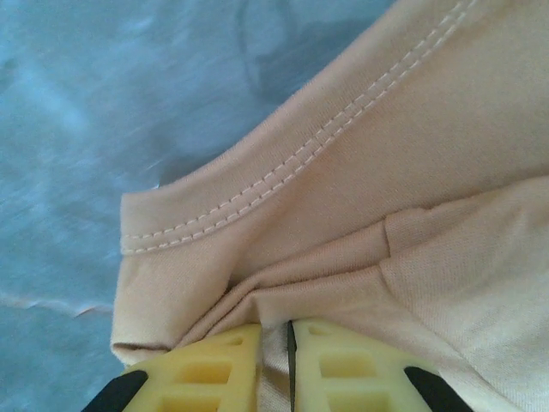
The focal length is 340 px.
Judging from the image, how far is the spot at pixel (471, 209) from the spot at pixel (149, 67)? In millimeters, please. 80
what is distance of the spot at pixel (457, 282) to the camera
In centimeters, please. 7.9
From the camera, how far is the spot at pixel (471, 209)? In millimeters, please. 77
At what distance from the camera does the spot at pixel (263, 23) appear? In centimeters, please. 6.9
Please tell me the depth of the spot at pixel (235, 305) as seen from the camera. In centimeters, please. 8.6
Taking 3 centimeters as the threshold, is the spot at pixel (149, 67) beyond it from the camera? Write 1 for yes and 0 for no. 1
